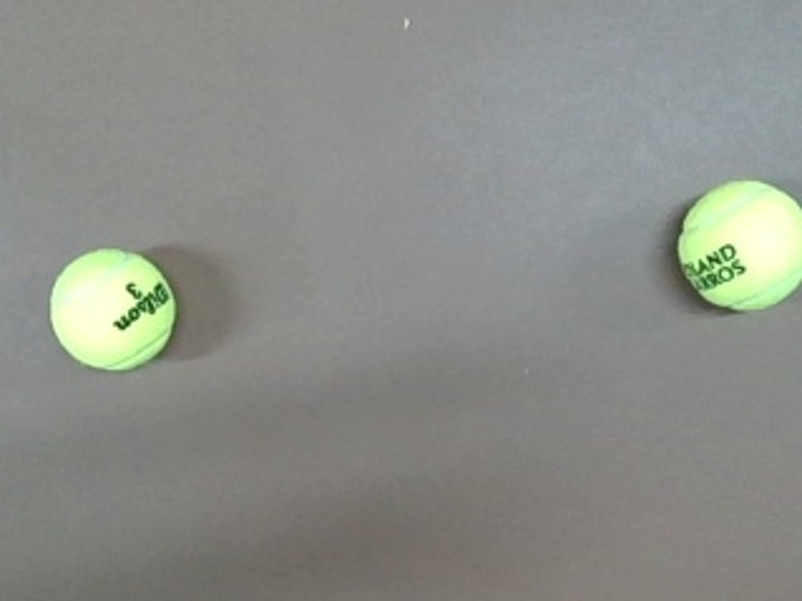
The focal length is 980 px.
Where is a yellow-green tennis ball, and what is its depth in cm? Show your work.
Location: (745, 232)
Opposite edges: (745, 182), (745, 310)
Apparent size = 310 - 182 = 128 px
True size ~ 6.7 cm
Distance = focal length * true size / apparent size = 980 * 6.7 / 128 = 51.3 cm
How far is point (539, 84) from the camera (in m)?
0.55
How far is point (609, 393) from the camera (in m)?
0.57
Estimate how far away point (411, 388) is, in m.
0.58
